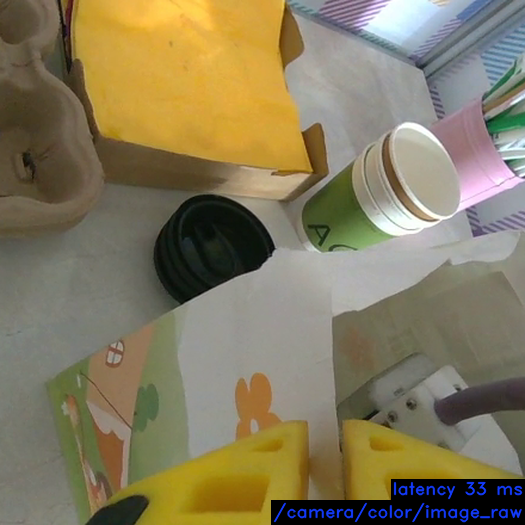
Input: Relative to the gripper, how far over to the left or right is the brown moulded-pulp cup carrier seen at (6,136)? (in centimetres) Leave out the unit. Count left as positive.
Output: +20.2
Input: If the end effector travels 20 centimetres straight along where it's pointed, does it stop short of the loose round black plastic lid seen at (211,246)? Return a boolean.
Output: true
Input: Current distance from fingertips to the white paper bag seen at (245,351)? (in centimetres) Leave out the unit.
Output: 4.4
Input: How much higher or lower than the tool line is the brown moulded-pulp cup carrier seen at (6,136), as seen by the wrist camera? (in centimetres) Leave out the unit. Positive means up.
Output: +1.8
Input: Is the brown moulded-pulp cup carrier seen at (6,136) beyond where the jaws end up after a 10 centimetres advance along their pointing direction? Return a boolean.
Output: true
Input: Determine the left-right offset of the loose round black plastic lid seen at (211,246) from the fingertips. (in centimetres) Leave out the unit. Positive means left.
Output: +8.6
